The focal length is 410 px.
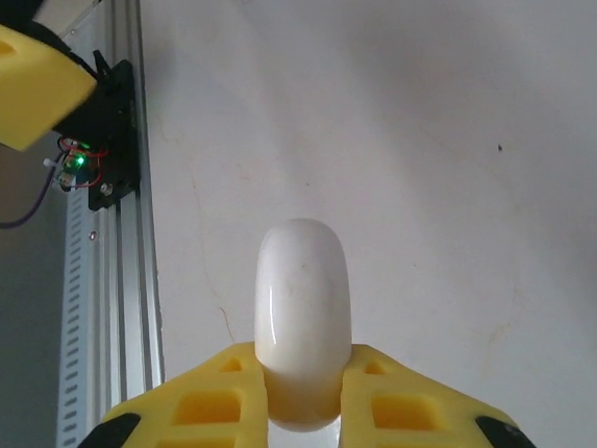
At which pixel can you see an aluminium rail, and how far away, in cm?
(126, 233), 40.1 cm

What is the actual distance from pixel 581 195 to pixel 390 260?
10.6cm

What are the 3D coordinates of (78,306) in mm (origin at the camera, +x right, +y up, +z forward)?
(-217, -82, 401)

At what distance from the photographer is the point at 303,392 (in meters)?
0.077

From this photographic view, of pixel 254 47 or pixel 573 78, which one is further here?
pixel 254 47

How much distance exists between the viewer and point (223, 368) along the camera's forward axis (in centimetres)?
8.0

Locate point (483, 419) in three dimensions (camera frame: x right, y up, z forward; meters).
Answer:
(0.028, -0.030, 0.062)

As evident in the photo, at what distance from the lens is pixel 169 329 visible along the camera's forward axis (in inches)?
12.83

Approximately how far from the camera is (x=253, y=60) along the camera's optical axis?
38.2 centimetres

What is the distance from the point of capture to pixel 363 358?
0.083 metres

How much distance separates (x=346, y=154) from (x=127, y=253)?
0.234 m

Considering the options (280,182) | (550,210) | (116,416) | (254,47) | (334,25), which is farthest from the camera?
(254,47)

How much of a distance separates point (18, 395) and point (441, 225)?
0.436 meters

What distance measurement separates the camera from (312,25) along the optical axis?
1.163 feet

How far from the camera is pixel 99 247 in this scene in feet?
1.350

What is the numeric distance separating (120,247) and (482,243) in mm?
330

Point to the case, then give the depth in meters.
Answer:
(303,306), 0.078 meters

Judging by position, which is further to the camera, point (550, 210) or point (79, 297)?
point (79, 297)

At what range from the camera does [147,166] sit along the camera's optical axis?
42.0cm
